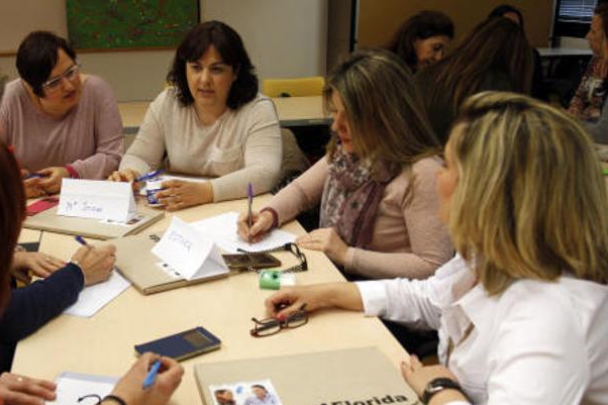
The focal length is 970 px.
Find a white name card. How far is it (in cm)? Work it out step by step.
Position in the image: (96, 200)
Opposite edges: (60, 196), (135, 204)
Span in pixels = √((135 - 60)² + (204 - 196)²) = 75 px
True span ≈ 19.8 cm
Depth = focal length × true span / span in pixels = 970 × 19.8 / 75 = 256.1 cm
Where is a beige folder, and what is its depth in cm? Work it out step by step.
Position in the image: (312, 400)
Opposite edges: (205, 404), (415, 396)
Span in pixels = √((415 - 205)² + (404 - 396)²) = 210 px
True span ≈ 35.2 cm
Depth = focal length × true span / span in pixels = 970 × 35.2 / 210 = 162.6 cm
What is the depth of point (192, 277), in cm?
207.1
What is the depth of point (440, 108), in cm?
311.3
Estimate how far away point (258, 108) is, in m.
2.86
